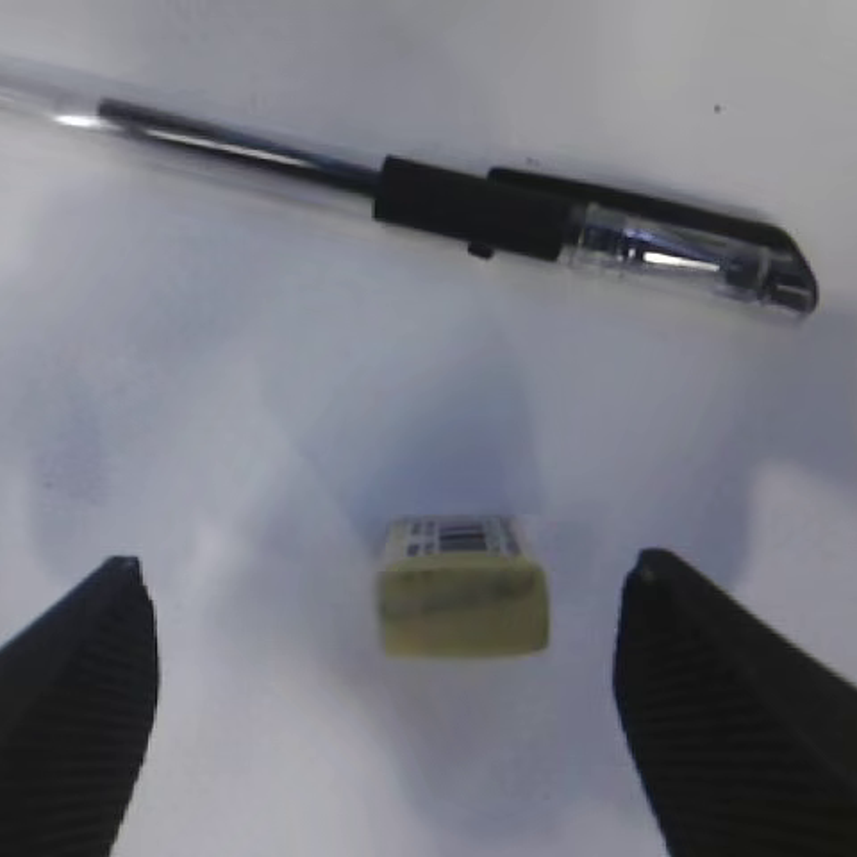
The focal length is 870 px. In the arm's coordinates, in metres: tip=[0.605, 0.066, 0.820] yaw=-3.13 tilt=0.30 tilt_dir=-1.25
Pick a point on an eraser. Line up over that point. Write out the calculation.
Eraser: pixel (466, 586)
Spot straight below the gripper: (381, 579)
Gap right in the image ~ 0.012 m
Gap up in the image ~ 0.001 m
Image right, in the arm's axes = (cos(yaw), sin(yaw)) = (cos(-3.13), sin(-3.13)) = (-1.000, -0.012)
Image up, in the arm's axes = (-sin(yaw), cos(yaw)) = (0.012, -1.000)
Move = gap right * image right + gap up * image up = 0.012 * (-1.000, -0.012) + 0.001 * (0.012, -1.000) = (-0.012, -0.001) m
Target = tip + move = (0.605, 0.066) + (-0.012, -0.001) = (0.593, 0.065) m
Distance to move = sqrt((-0.012)**2 + (-0.001)**2) = 0.012 m
Already lined up (within 0.02 m)? 0.012 < 0.02, so yes
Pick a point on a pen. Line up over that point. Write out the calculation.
Pen: pixel (352, 174)
Spot straight below the gripper: (381, 579)
Gap right in the image ~ -0.006 m
Gap up in the image ~ 0.057 m
Image right, in the arm's axes = (cos(yaw), sin(yaw)) = (cos(-3.13), sin(-3.13)) = (-1.000, -0.012)
Image up, in the arm's axes = (-sin(yaw), cos(yaw)) = (0.012, -1.000)
Move = gap right * image right + gap up * image up = -0.006 * (-1.000, -0.012) + 0.057 * (0.012, -1.000) = (0.007, -0.057) m
Target = tip + move = (0.605, 0.066) + (0.007, -0.057) = (0.612, 0.009) m
Distance to move = sqrt(0.007**2 + (-0.057)**2) = 0.057 m
Already lined up (within 0.02 m)? 0.057 >= 0.02, so no
